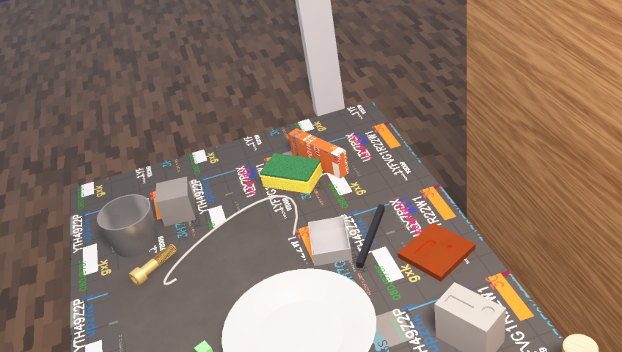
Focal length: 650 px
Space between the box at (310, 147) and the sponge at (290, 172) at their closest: 7 mm
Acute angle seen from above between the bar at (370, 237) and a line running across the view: 71 degrees
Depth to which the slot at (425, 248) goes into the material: 4 mm
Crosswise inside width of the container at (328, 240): 53 mm
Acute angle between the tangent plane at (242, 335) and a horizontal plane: 24 degrees
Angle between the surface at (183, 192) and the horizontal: 1 degree
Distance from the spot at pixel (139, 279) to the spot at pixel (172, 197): 149 mm
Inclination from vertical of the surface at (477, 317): 90 degrees
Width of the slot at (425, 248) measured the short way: 15 mm
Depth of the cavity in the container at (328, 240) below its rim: 21 mm
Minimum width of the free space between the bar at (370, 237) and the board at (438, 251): 45 mm
